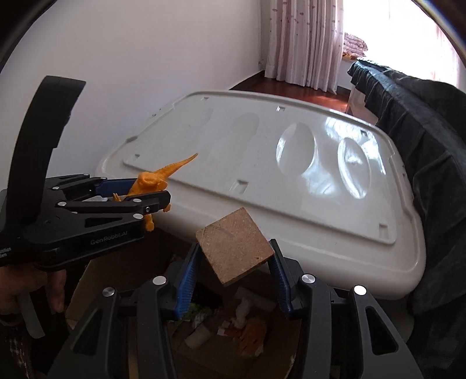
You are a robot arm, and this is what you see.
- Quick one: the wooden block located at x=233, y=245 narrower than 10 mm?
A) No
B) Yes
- A)
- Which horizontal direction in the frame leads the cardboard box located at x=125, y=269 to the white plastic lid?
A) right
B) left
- A)
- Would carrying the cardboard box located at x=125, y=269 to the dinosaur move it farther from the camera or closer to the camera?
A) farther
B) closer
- B)
